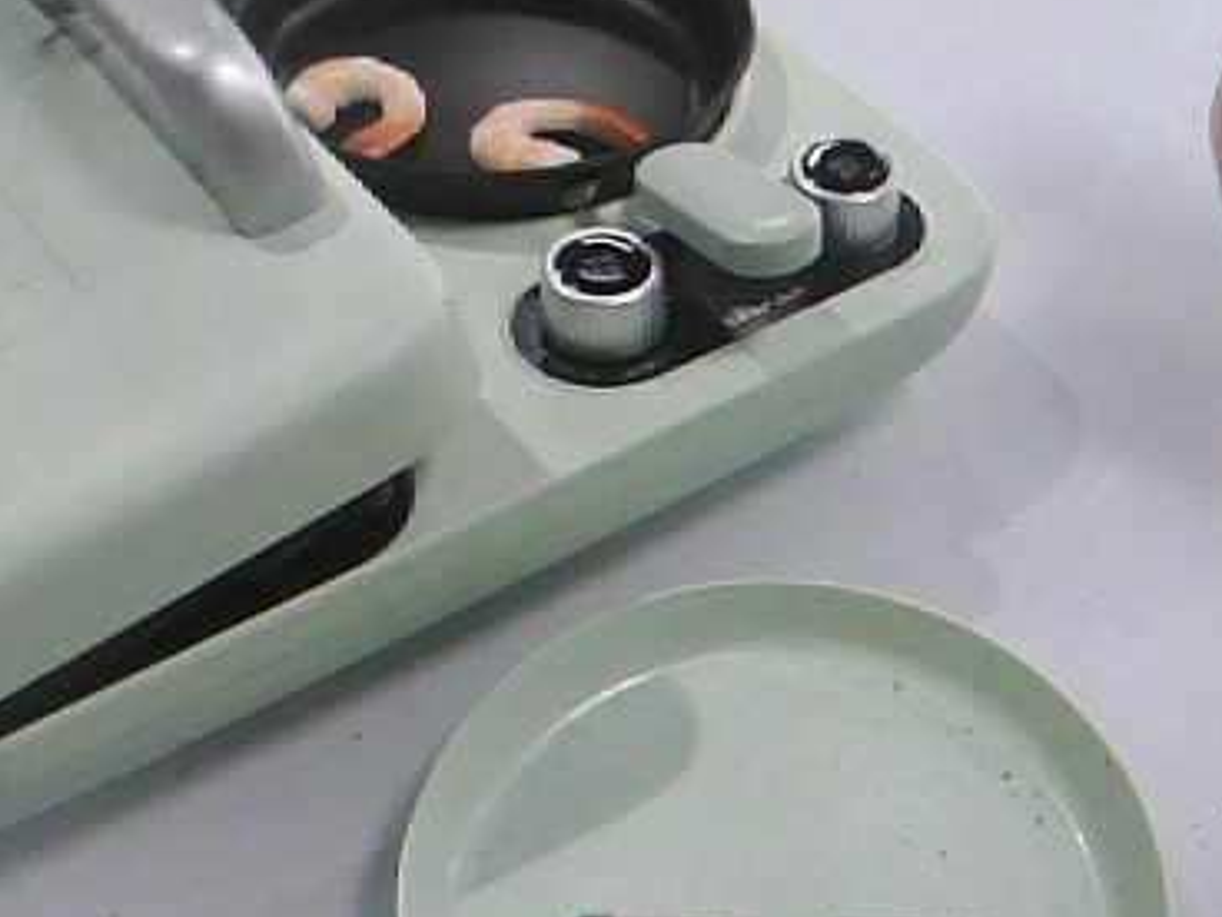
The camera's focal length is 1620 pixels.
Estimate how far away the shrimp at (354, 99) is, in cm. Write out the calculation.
True size ≈ 4.2 cm
Endpoints: (299, 71), (420, 132)
Size in the image = √((420 - 299)² + (132 - 71)²) = 136 px
Depth = focal length × true size / size in the image = 1620 × 4.2 / 136 = 50.0 cm
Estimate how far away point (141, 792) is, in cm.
41.4
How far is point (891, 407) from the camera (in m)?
0.525
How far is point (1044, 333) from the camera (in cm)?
55.3
